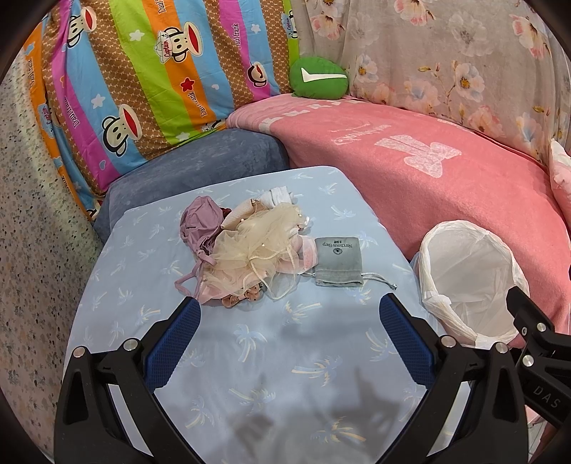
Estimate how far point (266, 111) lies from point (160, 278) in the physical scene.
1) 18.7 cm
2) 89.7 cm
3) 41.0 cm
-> 2
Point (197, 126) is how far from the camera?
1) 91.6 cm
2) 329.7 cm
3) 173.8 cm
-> 1
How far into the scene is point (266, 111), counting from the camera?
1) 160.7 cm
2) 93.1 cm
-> 2
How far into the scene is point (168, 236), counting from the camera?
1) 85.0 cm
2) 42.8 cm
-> 2
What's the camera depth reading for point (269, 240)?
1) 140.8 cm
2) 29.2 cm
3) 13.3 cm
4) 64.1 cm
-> 2
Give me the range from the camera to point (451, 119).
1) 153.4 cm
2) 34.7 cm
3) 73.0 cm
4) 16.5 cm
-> 3
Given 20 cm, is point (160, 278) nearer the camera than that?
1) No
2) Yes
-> 1
